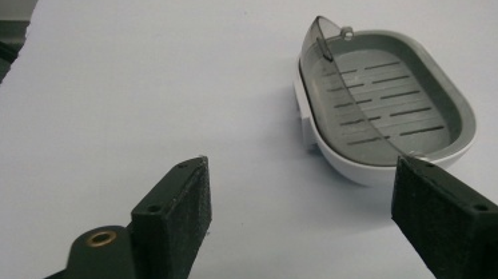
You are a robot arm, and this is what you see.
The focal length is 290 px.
### What would you say the width of the dish is (centimetres)?
10.3

### Estimate the camera's range to the dish. I need it in centimetres.
18.4

